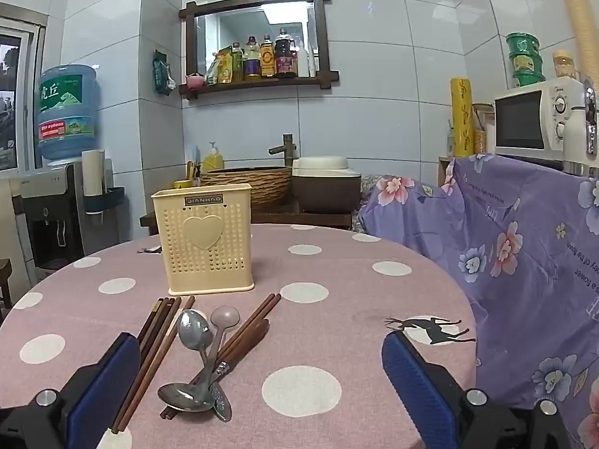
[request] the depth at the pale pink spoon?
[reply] 35.8 centimeters
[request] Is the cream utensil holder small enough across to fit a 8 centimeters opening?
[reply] no
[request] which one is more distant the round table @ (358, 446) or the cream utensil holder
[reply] the cream utensil holder
